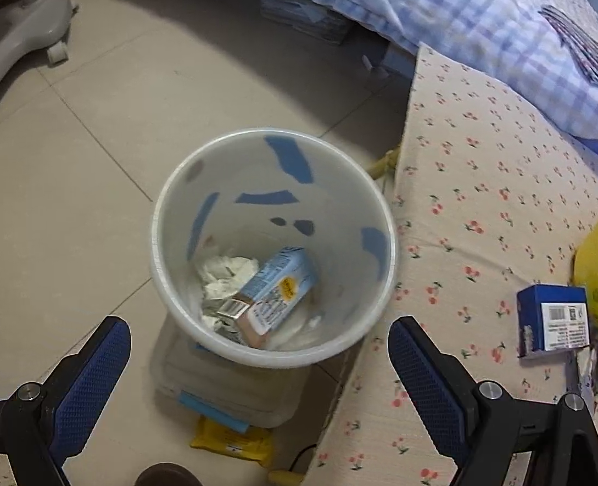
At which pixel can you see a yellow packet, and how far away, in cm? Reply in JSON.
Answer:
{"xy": [233, 441], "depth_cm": 40.5}

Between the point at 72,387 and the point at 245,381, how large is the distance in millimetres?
319

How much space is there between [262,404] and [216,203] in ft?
0.753

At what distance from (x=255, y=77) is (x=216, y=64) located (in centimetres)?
10.5

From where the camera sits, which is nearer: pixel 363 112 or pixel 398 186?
pixel 398 186

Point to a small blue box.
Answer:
(552, 320)

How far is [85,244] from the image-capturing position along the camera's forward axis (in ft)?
1.603

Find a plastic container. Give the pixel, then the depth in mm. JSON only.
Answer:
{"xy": [228, 395], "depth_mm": 349}

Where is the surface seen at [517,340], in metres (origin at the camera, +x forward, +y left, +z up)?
(0.229, -0.182, -0.081)

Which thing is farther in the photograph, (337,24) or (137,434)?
(337,24)

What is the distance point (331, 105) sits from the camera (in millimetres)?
731

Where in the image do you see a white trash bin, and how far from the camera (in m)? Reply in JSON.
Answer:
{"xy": [184, 185], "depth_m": 0.244}

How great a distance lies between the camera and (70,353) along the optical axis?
0.417 m

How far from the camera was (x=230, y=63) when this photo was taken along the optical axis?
28.52 inches

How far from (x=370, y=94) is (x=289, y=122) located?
251 mm

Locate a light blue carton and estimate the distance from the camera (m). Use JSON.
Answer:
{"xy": [277, 289], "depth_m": 0.348}

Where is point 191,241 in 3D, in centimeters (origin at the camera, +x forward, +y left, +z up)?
(34.4, 11.2, 0.1)

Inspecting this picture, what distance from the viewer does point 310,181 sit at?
31.1cm

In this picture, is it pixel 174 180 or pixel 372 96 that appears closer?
pixel 174 180

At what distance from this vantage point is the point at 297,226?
0.382 meters

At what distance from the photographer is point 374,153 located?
702mm

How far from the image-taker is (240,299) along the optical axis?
327 millimetres
